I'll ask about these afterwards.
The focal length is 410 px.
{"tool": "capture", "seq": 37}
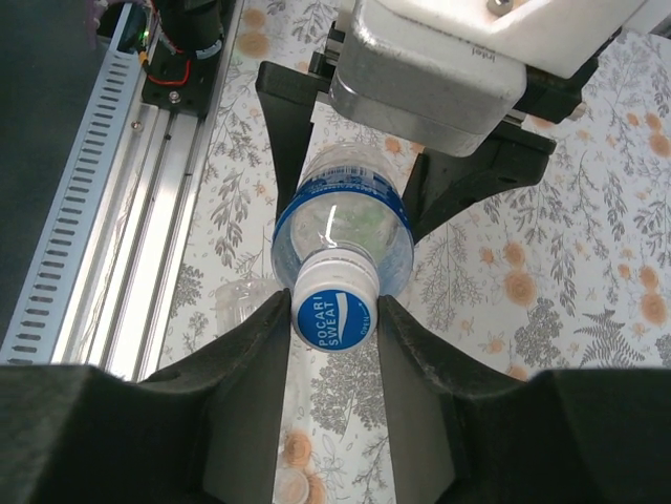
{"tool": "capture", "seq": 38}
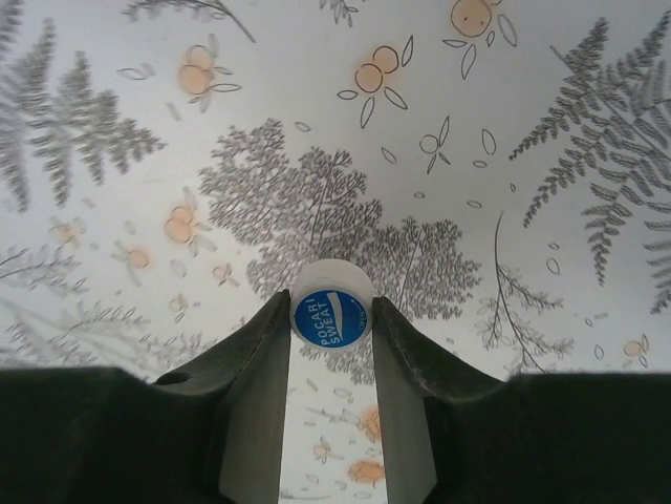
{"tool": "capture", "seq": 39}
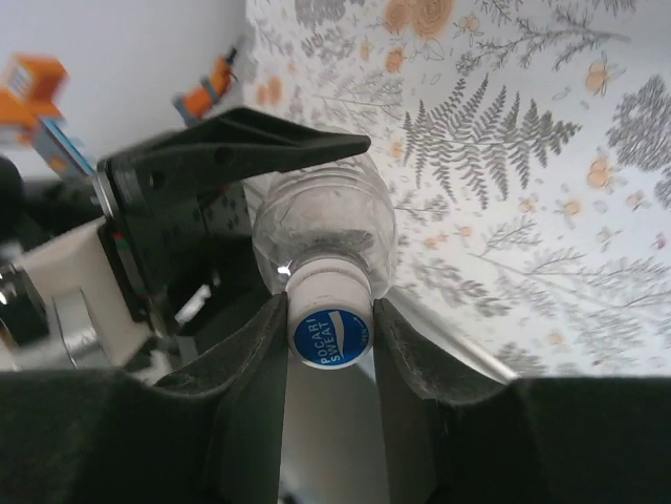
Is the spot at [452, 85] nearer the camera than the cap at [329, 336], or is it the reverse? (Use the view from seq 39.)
the cap at [329, 336]
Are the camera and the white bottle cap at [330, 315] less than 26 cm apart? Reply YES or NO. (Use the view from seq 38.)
YES
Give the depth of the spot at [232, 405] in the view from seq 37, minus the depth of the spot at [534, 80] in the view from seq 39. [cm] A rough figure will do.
-21 cm
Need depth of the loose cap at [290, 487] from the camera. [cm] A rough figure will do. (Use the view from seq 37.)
37 cm
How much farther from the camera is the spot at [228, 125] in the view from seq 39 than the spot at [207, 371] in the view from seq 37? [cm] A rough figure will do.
13 cm
